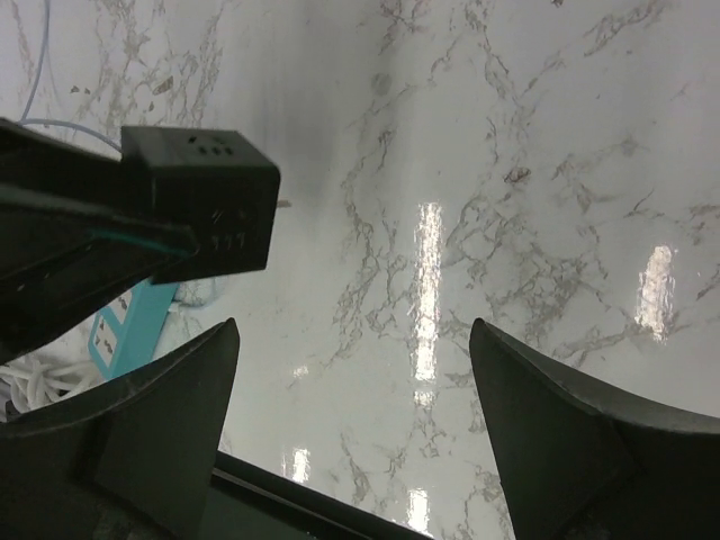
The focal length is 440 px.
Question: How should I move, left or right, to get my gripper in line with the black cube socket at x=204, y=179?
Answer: Left

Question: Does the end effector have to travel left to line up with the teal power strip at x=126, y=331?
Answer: Yes

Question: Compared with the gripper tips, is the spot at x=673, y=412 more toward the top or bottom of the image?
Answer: Bottom

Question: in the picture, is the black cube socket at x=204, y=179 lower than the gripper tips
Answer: No

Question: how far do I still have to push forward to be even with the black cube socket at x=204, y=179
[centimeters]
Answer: 7.2 centimeters

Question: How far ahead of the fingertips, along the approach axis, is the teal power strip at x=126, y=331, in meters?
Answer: 0.115 meters

